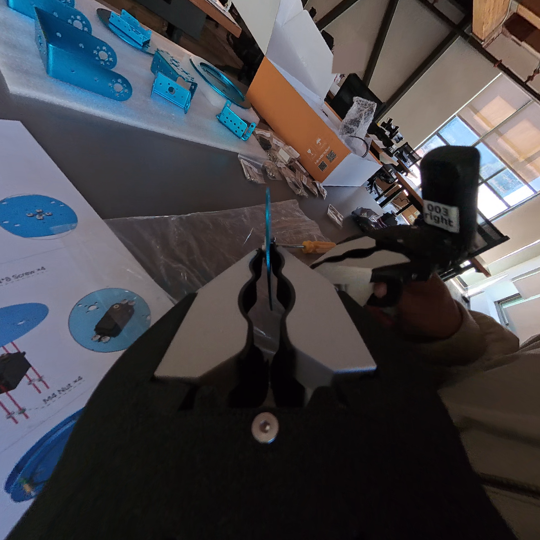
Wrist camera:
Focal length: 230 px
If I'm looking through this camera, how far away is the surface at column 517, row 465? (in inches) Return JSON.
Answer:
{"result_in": 7.3}
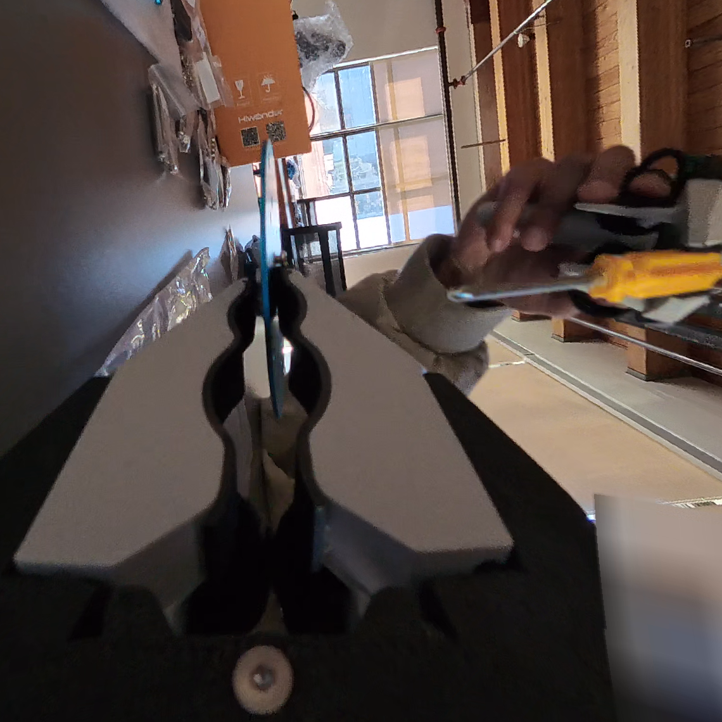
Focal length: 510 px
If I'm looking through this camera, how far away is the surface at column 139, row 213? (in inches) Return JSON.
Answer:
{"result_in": 8.0}
